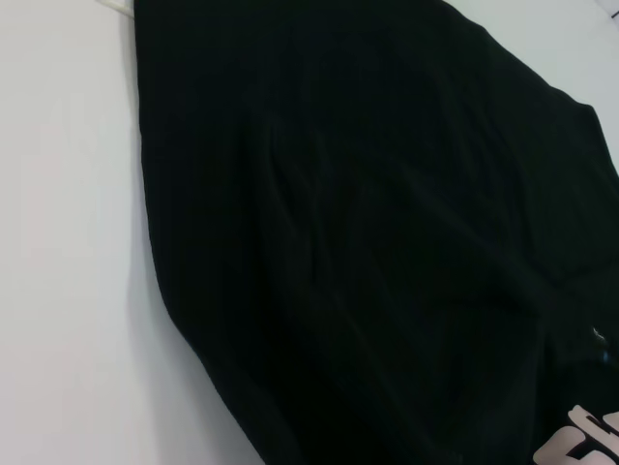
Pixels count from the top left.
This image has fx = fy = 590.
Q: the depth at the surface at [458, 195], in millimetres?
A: Around 381 mm.
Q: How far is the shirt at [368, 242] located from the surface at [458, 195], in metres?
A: Roughly 0.113 m in a straight line.
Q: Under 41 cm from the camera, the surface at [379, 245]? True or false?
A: true
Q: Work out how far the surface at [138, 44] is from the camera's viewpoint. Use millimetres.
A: Somewhere near 265 mm.
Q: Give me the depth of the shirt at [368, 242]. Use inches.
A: It's 11.7 in away.
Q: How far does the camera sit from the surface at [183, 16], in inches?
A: 11.6 in or so.
